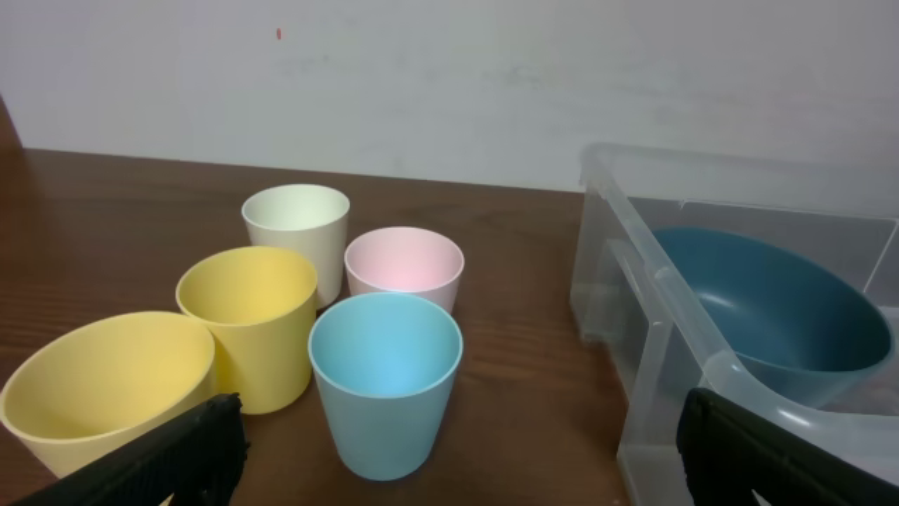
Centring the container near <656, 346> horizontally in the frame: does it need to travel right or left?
left
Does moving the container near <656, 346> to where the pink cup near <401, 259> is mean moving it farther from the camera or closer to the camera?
farther
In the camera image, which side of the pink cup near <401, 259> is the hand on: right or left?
right
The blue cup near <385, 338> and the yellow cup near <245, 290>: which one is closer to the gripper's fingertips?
the blue cup
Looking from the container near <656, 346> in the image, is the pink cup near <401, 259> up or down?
up
